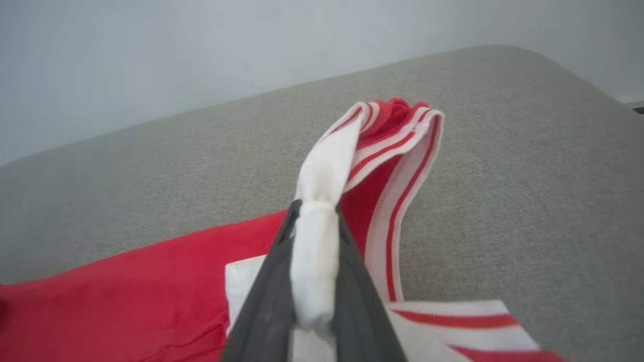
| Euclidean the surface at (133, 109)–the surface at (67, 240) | 34.1 centimeters |
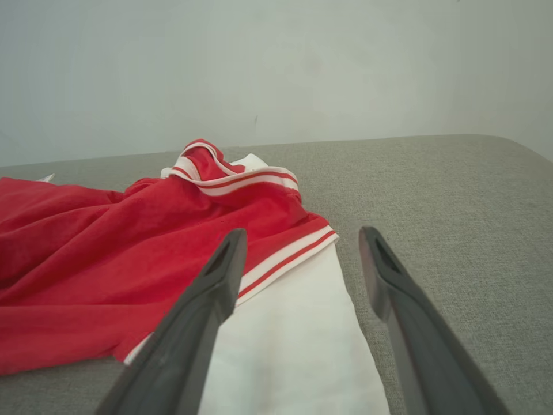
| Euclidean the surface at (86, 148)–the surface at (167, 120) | 16.7 centimeters |
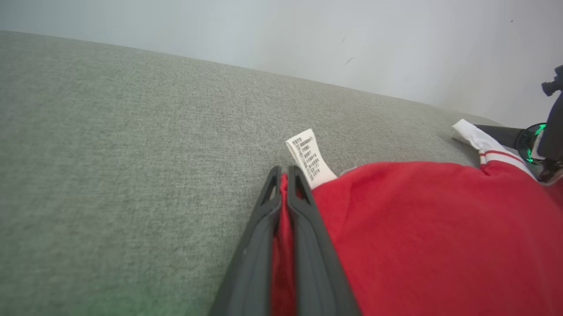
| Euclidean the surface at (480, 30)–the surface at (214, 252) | 69.6 centimeters |
